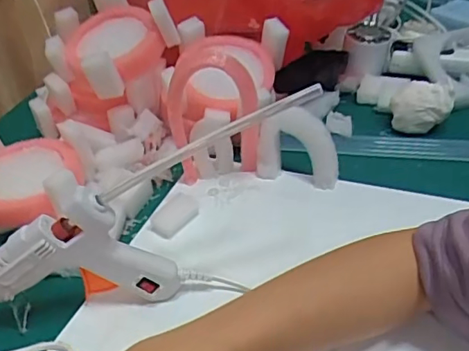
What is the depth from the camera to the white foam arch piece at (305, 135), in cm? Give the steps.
Opposite edges: (314, 115), (314, 186)
True size across the line of sight: about 6.5 cm
Size in the image = 186 - 115 = 71 px
Focal length: about 530 px
Depth = focal length * true size / size in the image = 530 * 6.5 / 71 = 48.5 cm
